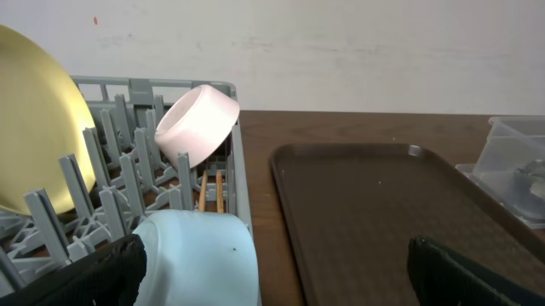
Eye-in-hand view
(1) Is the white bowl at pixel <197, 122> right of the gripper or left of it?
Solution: left
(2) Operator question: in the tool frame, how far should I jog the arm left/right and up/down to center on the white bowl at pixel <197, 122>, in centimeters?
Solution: left by 8.7, then down by 3.4
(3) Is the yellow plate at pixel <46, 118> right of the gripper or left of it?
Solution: left
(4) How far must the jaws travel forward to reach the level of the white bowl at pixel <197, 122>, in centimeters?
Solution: 22.5
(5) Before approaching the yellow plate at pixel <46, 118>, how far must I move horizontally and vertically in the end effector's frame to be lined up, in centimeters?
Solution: left by 25.2, then down by 2.6
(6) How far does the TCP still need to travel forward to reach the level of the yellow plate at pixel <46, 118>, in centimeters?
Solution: 21.7
